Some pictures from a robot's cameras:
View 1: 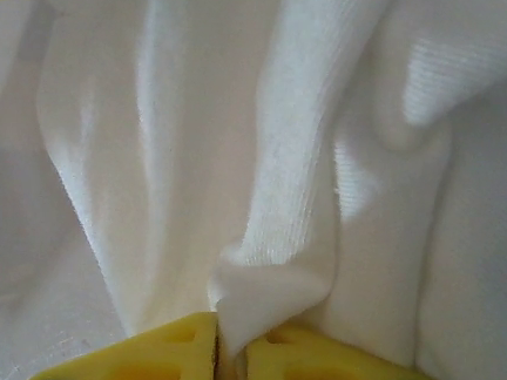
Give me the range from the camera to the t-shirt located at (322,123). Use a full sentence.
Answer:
The camera is separated from the t-shirt located at (322,123) by 8.1 cm.
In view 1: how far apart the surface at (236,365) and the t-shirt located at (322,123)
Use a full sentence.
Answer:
The real-world distance between the surface at (236,365) and the t-shirt located at (322,123) is approximately 4.5 cm.
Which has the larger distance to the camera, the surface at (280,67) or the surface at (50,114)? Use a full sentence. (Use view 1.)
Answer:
Given the surface at (280,67) and the surface at (50,114), the farther one from the lens is the surface at (50,114).
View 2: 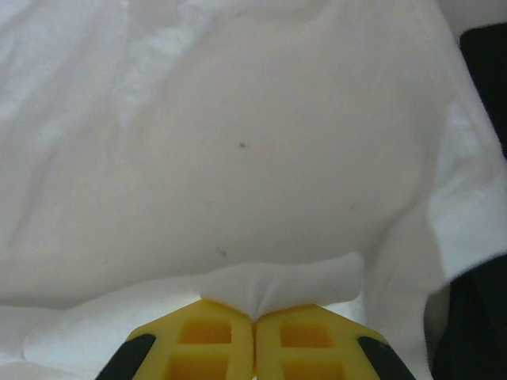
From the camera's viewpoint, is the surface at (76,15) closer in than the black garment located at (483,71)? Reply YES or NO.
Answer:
NO
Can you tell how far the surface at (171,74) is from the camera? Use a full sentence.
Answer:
The surface at (171,74) lies at roughly 17.9 cm from the camera.
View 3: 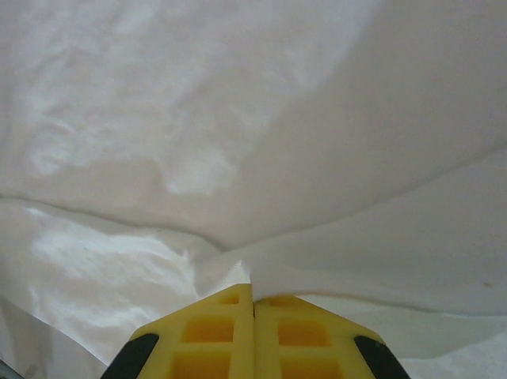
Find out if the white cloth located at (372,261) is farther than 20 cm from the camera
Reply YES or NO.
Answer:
NO
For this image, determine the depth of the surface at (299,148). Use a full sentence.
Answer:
The camera is separated from the surface at (299,148) by 12.2 cm.
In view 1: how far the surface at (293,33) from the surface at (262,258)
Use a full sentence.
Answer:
The direct distance between the surface at (293,33) and the surface at (262,258) works out to 4.4 cm.
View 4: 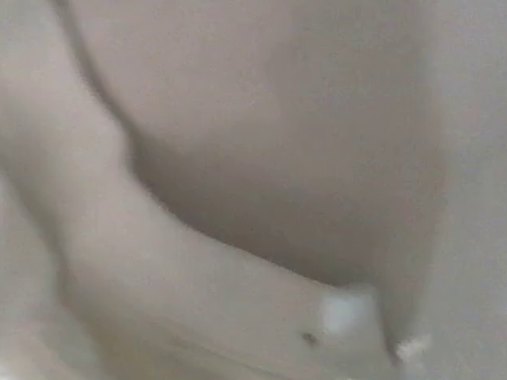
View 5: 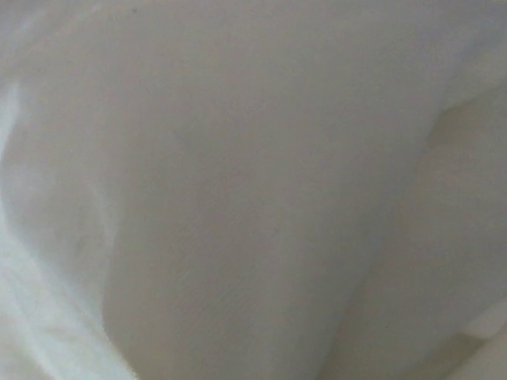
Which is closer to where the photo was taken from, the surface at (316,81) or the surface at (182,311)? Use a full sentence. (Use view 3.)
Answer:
Looking at the surface at (316,81) and the surface at (182,311), the camera sits closer to the surface at (182,311).
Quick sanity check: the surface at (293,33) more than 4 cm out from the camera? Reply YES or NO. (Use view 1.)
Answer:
YES
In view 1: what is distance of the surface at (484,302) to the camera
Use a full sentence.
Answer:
From the lens, the surface at (484,302) is about 7.0 cm away.
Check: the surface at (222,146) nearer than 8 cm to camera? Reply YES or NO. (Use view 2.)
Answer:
NO
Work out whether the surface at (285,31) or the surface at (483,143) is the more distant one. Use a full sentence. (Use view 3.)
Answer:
Depth comparison of the surface at (285,31) and the surface at (483,143): the farther is the surface at (285,31).
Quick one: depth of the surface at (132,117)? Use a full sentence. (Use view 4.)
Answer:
The depth of the surface at (132,117) is 13.9 cm.
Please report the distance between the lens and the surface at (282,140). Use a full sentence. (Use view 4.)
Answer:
The depth of the surface at (282,140) is 13.5 cm.
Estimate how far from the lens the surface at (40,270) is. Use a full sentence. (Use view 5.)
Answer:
The z-distance from the camera to the surface at (40,270) is 21.0 cm.
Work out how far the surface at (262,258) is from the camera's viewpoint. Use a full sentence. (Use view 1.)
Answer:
The distance between the camera and the surface at (262,258) comes out to 9.1 cm.
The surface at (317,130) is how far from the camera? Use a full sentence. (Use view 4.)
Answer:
The distance between the lens and the surface at (317,130) is 13.4 cm.
